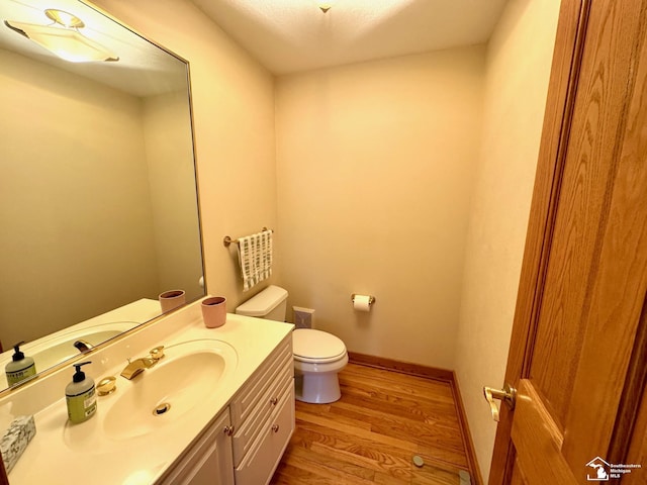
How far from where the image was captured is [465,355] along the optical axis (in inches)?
65.4

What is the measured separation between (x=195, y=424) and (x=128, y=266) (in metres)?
0.71

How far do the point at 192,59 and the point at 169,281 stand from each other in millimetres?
1129

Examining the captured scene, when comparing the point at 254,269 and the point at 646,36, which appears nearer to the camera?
the point at 646,36

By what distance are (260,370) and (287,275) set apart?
51.9 inches

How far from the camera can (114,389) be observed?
873 mm

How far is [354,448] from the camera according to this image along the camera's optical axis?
149 cm

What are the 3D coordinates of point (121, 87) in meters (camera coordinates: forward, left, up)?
(1.01, 0.81, 0.62)

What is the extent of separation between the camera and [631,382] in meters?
0.33

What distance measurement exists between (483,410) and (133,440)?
1456mm

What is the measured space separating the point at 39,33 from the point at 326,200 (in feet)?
5.28

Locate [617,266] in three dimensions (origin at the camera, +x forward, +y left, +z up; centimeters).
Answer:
(36, -42, -3)

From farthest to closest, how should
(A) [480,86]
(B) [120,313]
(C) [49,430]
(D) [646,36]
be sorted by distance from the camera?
(A) [480,86]
(B) [120,313]
(C) [49,430]
(D) [646,36]

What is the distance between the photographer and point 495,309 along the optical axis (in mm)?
1159

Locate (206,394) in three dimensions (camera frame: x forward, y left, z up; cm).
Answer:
(94, 43, -56)

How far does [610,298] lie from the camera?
370mm

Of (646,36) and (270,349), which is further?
(270,349)

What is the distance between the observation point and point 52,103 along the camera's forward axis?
81cm

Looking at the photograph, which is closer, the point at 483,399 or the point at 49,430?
the point at 49,430

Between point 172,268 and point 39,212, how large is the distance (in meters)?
0.53

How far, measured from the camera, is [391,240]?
1.98 meters

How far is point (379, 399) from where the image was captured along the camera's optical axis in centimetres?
185

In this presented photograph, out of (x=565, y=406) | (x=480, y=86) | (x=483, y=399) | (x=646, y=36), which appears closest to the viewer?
(x=646, y=36)
